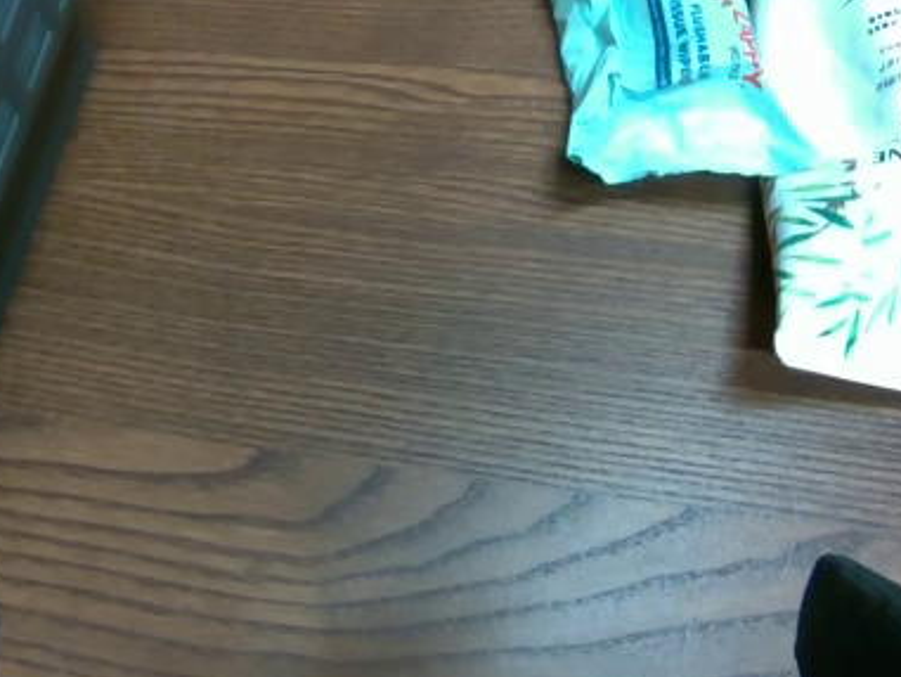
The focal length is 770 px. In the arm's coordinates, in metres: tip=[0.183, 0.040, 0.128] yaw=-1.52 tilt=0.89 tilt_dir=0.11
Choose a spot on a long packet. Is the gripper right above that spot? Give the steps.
Long packet: at (883, 327)
Spot straight below the gripper: (418, 643)
Error right in the image: about 0.139 m
Error up in the image: about 0.085 m
Image right, in the arm's axes = (cos(yaw), sin(yaw)) = (cos(-1.52), sin(-1.52)) = (0.051, -0.999)
Image up, in the arm's axes = (-sin(yaw), cos(yaw)) = (0.999, 0.051)
Move = error right * image right + error up * image up = 0.139 * (0.051, -0.999) + 0.085 * (0.999, 0.051) = (0.092, -0.135) m
New position = tip + move = (0.183, 0.040) + (0.092, -0.135) = (0.275, -0.095) m
Length of the move = sqrt(0.092^2 + (-0.135)^2) = 0.163 m
Lined up (within 0.02 m)? 0.163 >= 0.02, so no
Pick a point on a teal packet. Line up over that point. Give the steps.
Teal packet: at (677, 110)
Spot straight below the gripper: (418, 643)
Error right in the image: about 0.089 m
Error up in the image: about 0.162 m
Image right, in the arm's axes = (cos(yaw), sin(yaw)) = (cos(-1.52), sin(-1.52)) = (0.051, -0.999)
Image up, in the arm's axes = (-sin(yaw), cos(yaw)) = (0.999, 0.051)
Move = error right * image right + error up * image up = 0.089 * (0.051, -0.999) + 0.162 * (0.999, 0.051) = (0.166, -0.081) m
New position = tip + move = (0.183, 0.040) + (0.166, -0.081) = (0.349, -0.041) m
Length of the move = sqrt(0.166^2 + (-0.081)^2) = 0.185 m
Lined up already (within 0.02 m)? 0.185 >= 0.02, so no
